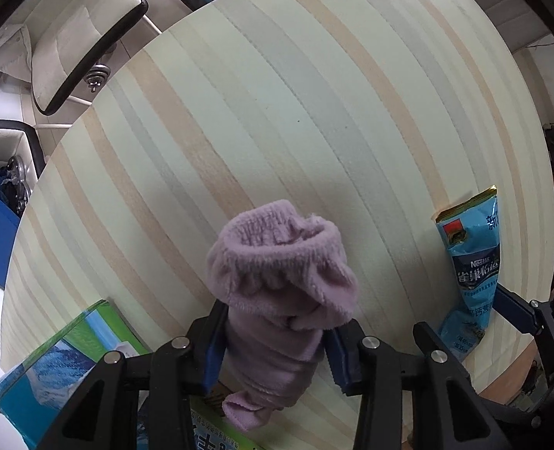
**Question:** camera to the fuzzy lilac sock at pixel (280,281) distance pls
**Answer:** Around 2.8 inches

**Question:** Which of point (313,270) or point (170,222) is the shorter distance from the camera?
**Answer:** Point (313,270)

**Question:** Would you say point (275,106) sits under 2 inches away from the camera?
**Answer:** No

